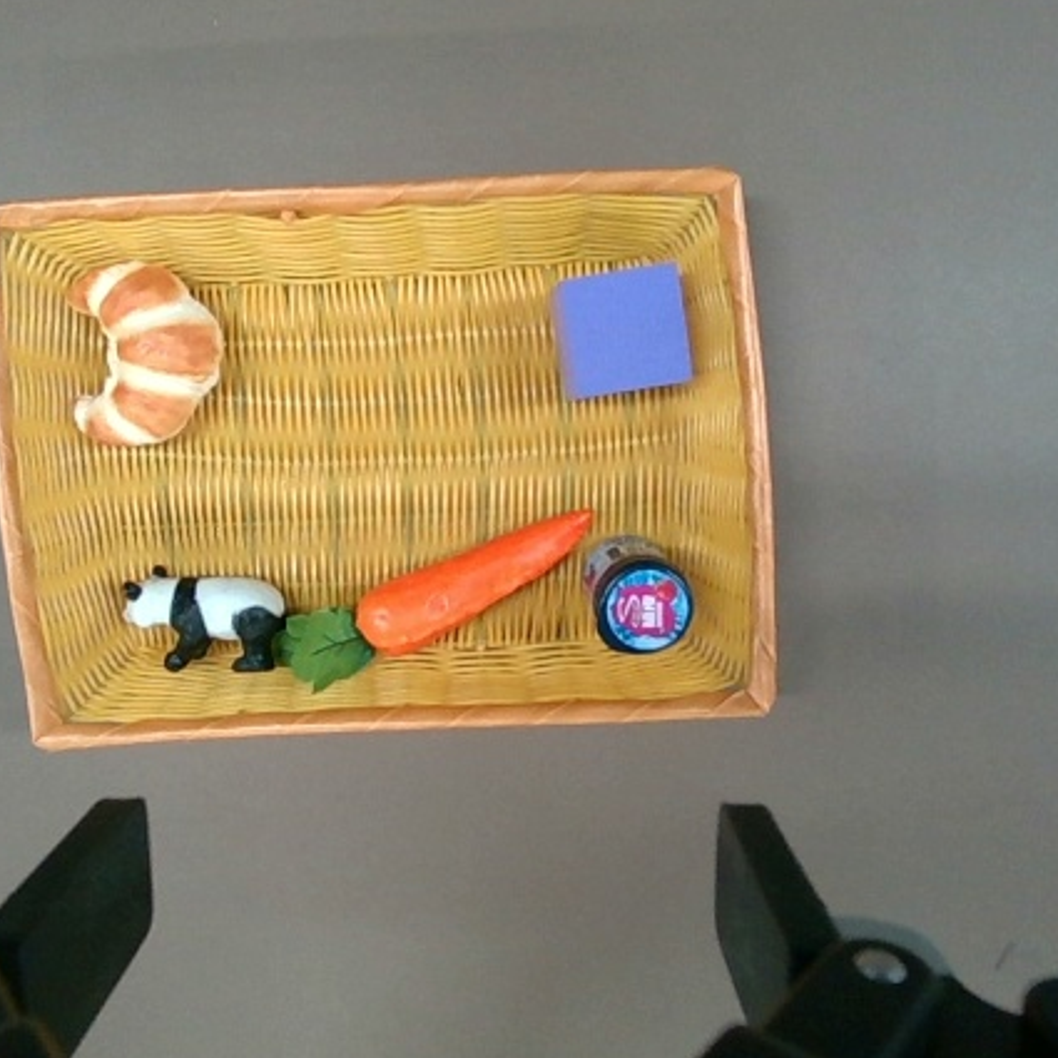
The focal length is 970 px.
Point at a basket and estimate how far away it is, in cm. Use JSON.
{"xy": [389, 424], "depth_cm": 55.0}
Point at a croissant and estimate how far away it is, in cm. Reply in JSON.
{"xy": [168, 342], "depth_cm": 49.6}
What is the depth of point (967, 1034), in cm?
10.0
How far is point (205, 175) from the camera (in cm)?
54.4
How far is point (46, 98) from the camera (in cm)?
54.0
